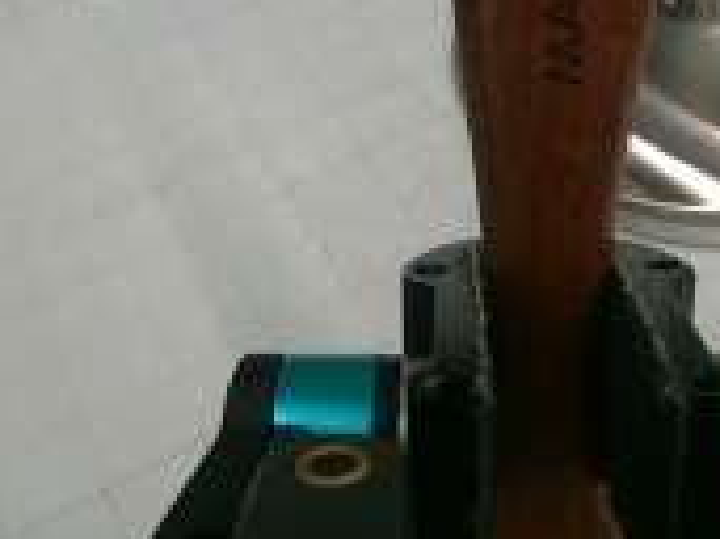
Distance (point column 301, row 250, point column 330, row 242) (inches): 0.3
Euclidean distance point column 663, row 166 to point column 696, row 414 (inches): 6.9
camera range to point column 292, row 44 (inches): 11.4
camera proximity point column 330, row 242 vs point column 309, row 2: point column 330, row 242
further back: point column 301, row 250 or point column 696, row 414: point column 301, row 250
point column 368, row 195 depth estimate (inches): 9.8
point column 663, row 166 distance from lens (inches): 9.1
